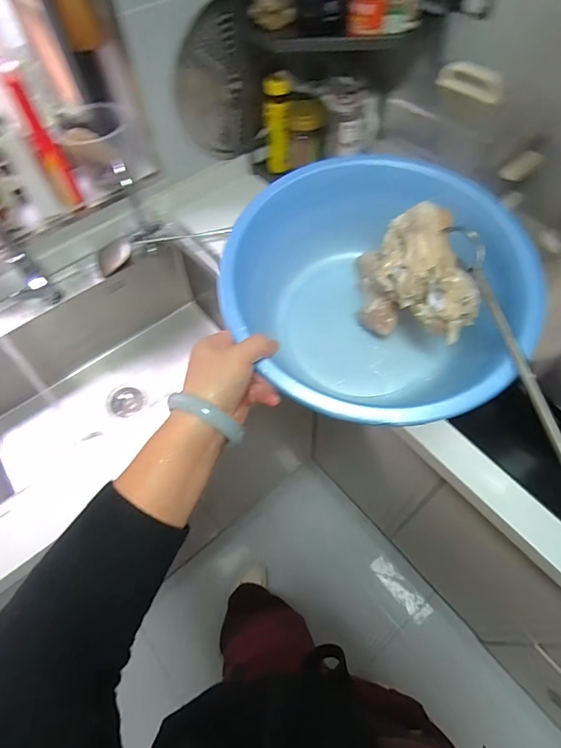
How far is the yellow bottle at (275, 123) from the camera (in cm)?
106.5
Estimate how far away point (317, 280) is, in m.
0.386
